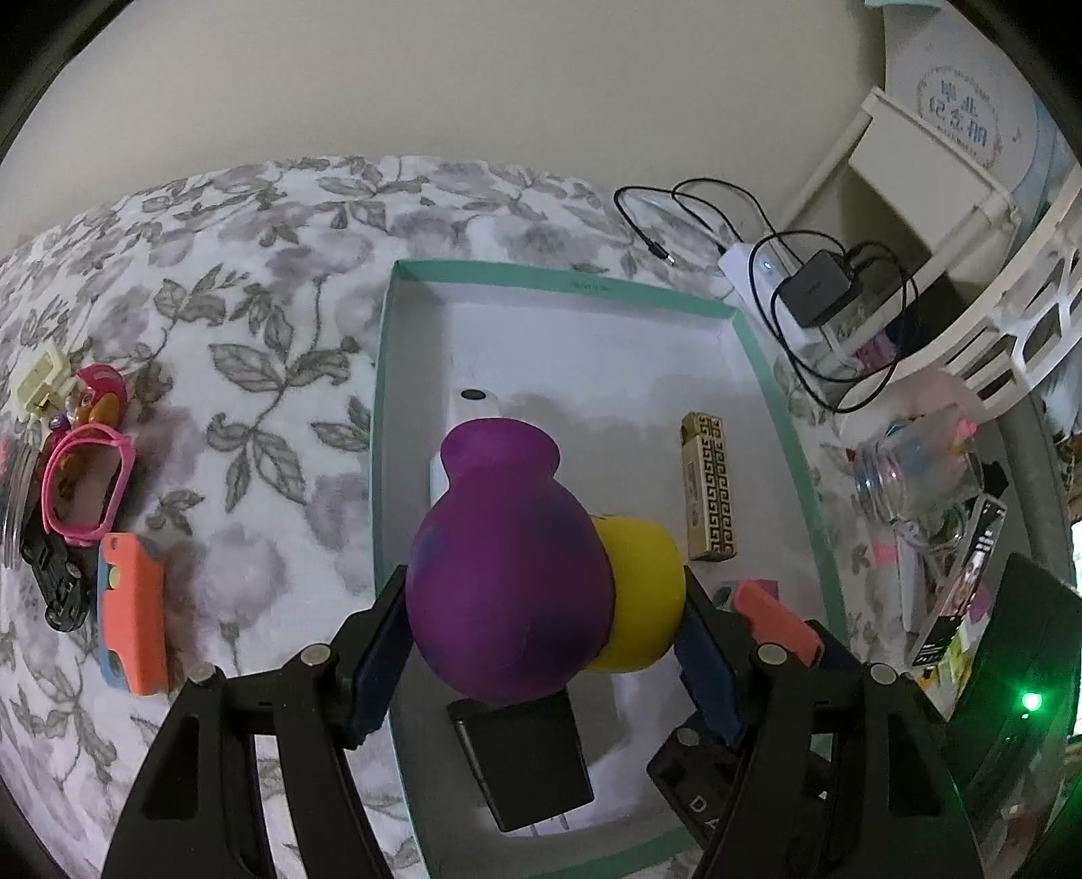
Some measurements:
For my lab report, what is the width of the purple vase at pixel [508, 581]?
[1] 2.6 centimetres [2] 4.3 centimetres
[2]
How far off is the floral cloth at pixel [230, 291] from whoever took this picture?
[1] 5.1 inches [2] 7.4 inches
[2]
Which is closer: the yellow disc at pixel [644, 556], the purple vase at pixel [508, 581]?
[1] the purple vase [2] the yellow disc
[1]
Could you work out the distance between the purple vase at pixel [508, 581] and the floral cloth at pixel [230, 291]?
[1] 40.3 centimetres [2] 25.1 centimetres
[2]
